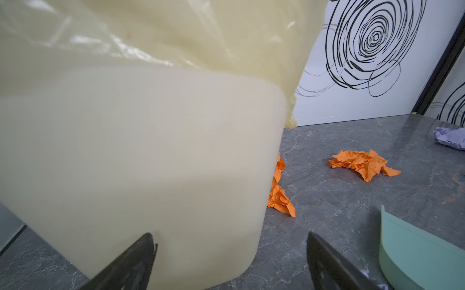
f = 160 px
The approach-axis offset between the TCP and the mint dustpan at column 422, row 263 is 5.7 cm.
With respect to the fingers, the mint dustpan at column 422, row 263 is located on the right.
